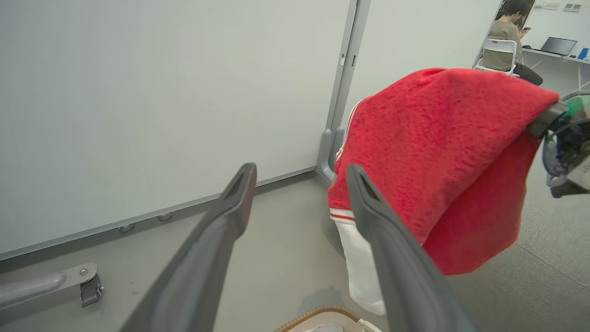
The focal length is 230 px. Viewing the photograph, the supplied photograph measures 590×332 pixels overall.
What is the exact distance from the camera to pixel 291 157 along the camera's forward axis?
31.55 inches

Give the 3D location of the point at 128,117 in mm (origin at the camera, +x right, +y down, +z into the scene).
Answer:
(-353, -89, 468)

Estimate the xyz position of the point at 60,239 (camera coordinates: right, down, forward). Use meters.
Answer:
(-0.558, 0.192, 0.502)

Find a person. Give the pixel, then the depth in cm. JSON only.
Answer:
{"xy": [507, 32], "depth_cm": 219.2}

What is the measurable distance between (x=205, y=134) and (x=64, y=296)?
1.569 ft

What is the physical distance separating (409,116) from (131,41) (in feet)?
1.62

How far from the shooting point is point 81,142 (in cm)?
44.1

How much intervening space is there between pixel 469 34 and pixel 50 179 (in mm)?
1620

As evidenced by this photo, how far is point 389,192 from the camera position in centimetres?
22.7

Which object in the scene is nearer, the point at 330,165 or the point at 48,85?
the point at 48,85

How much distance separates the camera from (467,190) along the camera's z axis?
19.6 centimetres

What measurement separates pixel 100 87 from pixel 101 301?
46.3 cm

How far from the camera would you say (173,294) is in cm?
5.3

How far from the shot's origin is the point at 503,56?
2.31 meters

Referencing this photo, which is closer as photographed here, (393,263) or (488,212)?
(393,263)

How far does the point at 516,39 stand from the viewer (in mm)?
2164

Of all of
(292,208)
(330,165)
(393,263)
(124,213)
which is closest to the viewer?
(393,263)

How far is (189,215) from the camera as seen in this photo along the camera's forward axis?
28.13 inches
